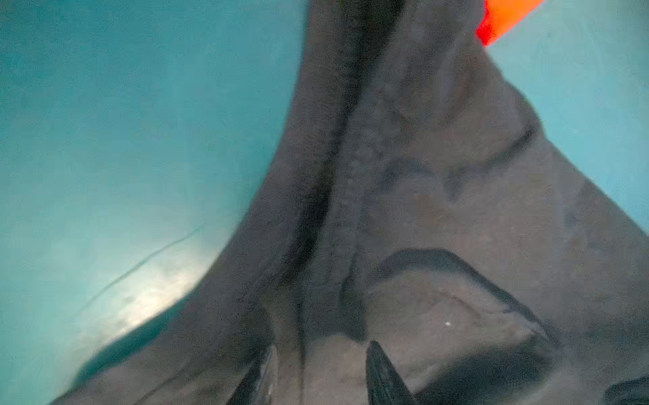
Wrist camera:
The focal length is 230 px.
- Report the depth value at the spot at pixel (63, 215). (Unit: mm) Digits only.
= 77
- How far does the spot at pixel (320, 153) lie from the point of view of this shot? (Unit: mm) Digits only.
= 89
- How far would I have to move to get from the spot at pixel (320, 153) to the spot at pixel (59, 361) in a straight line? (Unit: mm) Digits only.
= 123
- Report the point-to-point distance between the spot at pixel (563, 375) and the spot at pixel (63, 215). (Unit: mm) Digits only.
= 265
